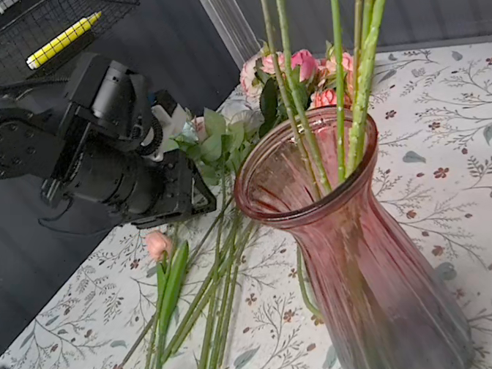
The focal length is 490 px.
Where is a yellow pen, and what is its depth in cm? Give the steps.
Location: (82, 25)
Edges: (28, 66), (101, 12)
Span in the image = sqrt((101 - 28)^2 + (66 - 12)^2) = 91 px
Real span: about 12.3 cm
Depth = focal length * real span / span in the image = 490 * 12.3 / 91 = 66.2 cm
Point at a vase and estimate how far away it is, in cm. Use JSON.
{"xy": [399, 330], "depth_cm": 33.1}
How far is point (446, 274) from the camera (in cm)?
45.0
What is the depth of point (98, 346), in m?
0.621
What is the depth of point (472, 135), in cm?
56.5
